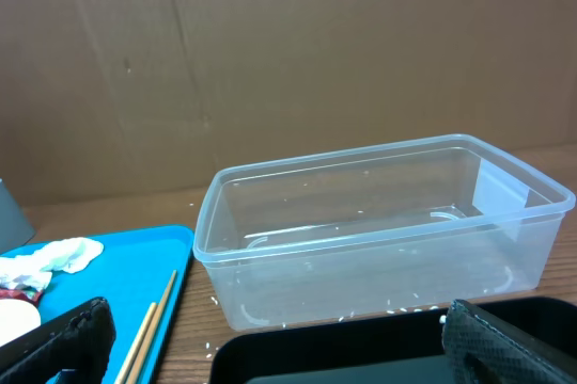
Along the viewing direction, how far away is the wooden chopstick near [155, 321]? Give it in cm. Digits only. 34.4
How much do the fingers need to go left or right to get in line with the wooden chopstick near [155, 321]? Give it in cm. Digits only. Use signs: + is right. -12.2
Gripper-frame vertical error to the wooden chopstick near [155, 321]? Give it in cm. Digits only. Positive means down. 19.1
